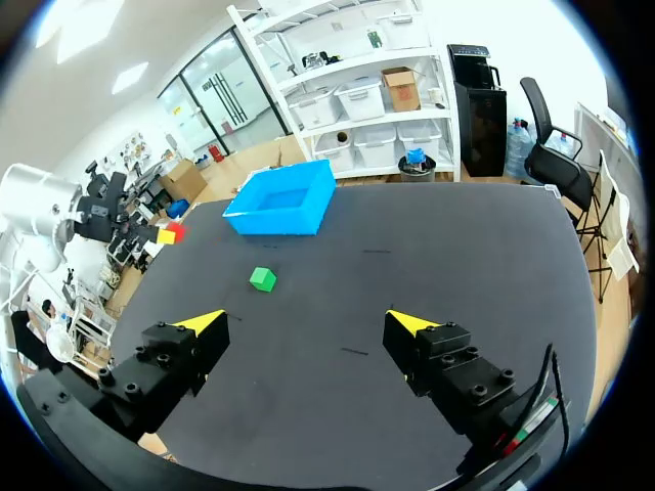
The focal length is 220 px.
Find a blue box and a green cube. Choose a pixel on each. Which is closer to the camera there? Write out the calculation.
Blue box: at (281, 203), depth: about 53.9 cm
Green cube: at (263, 279), depth: about 35.0 cm
Depths: 35.0 < 53.9
Closer to the camera: green cube
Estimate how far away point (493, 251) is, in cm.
24.4
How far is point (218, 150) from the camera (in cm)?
396.5
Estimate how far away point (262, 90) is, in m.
2.932
